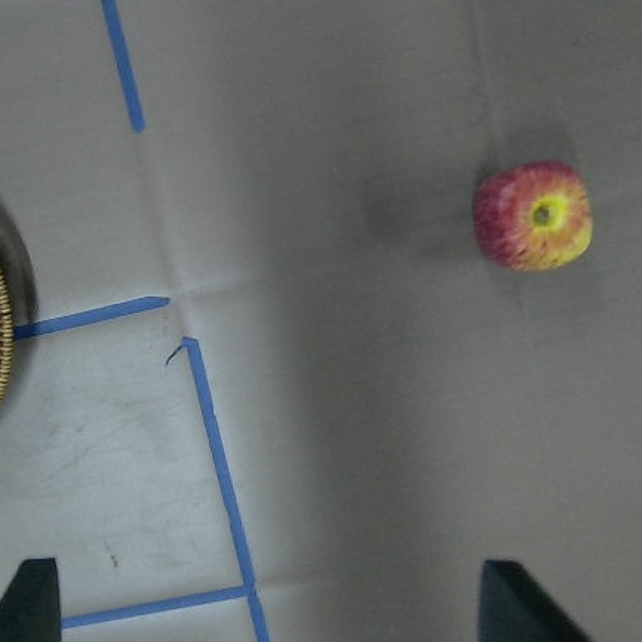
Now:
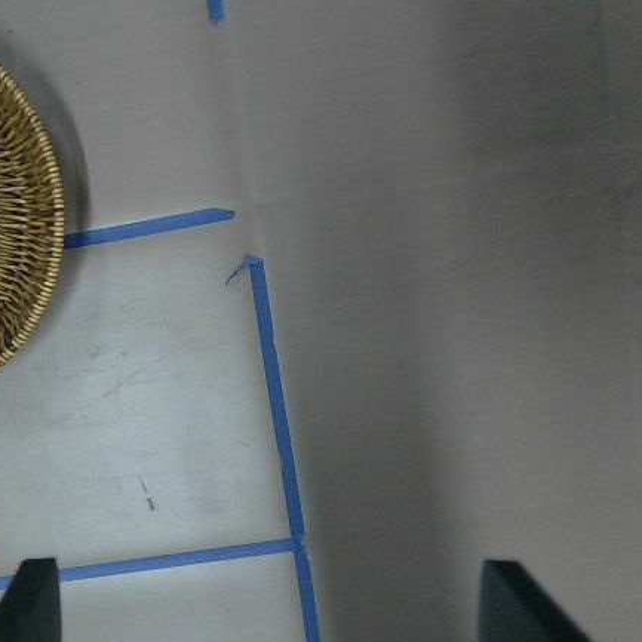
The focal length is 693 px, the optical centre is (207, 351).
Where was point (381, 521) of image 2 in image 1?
[324, 565]
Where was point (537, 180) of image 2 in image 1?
[442, 255]
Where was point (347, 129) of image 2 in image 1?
[266, 220]
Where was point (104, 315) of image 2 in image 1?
[58, 396]
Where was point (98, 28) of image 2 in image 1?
[32, 141]
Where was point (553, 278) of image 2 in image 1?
[464, 342]
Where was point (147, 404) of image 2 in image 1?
[103, 473]
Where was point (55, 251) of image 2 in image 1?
[5, 351]
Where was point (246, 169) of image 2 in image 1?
[177, 260]
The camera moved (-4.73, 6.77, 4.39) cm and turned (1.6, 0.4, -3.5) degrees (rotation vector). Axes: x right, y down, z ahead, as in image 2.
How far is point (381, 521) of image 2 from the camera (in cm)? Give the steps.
In image 1: (324, 565)
Lens distortion: small
Corrected for the turn = (324, 565) rotated by (-1.6, -0.4, 3.5) degrees = (306, 593)
Disparity in x = 306 − 381 = -75 px
Pixels from centre = 306 − 207 = 99 px
Depth = (focal length × move right − pixels from centre × move ahead) ÷ disparity = (693 × (-4.73) − 99 × 4.39) ÷ (-75) = (-3277.89 − 434.61) ÷ (-75) = -3712.5 ÷ (-75) = 49.5 cm
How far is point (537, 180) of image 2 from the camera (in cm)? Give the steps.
In image 1: (442, 255)
Lens distortion: small
Corrected for the turn = (442, 255) rotated by (-1.6, -0.4, 3.5) degrees = (441, 289)
Disparity in y = 289 − 180 = 109 px
Pixels from centre = 289 − 351 = -62 px
Depth = (focal length × move down − pixels from centre × move ahead) ÷ disparity = (693 × 6.77 − (-62) × 4.39) ÷ 109 = (4691.61 − (-272.18)) ÷ 109 = 4963.79 ÷ 109 = 45.5 cm
